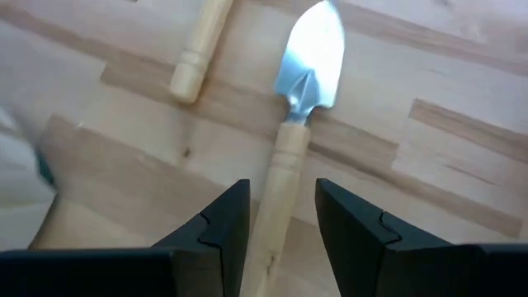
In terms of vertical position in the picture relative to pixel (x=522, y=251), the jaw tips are further up.
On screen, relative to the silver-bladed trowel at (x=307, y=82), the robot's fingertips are lower.
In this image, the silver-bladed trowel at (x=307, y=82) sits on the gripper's right.
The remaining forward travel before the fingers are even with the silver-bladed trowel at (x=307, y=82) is 56 millimeters.
